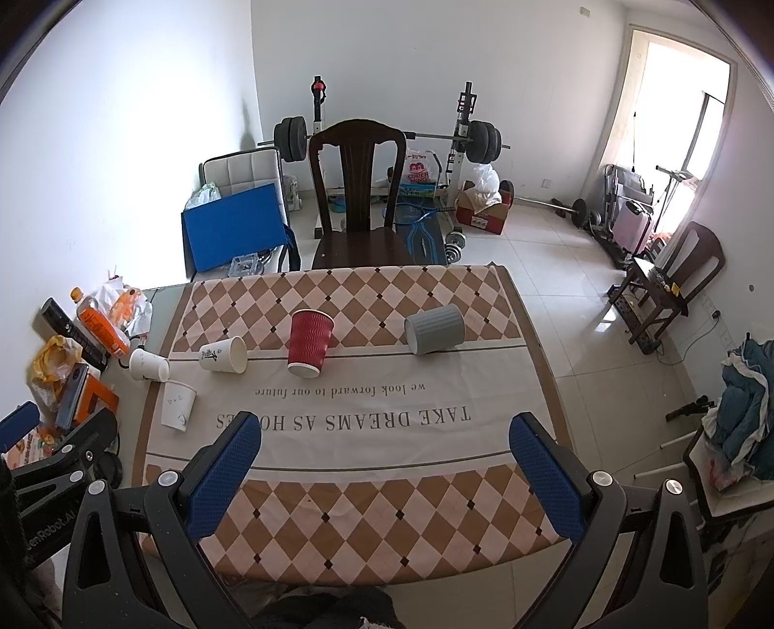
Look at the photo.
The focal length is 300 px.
Holding which one near the lens would still let the robot see more of the scene, the red ribbed cup seen at [310, 326] or the blue board seen at [243, 223]?
Answer: the red ribbed cup
If I put my fingers on the left side of the grey ribbed cup seen at [439, 328], from the camera's view, are they between the grey ribbed cup seen at [439, 328] and the red ribbed cup seen at [310, 326]?
Answer: yes
If this photo were printed on thin paper and viewed through the back against a light, would the red ribbed cup seen at [310, 326] appear to the left or right of the grey ribbed cup seen at [439, 328]?
Answer: right
Which side edge, right or left, would the blue board seen at [243, 223] leave the frame through if it took the shortest horizontal path out?
Answer: left
The white printed cup seen at [178, 398] would vanish from the frame earliest under a pan in which direction, left or right?
Answer: right
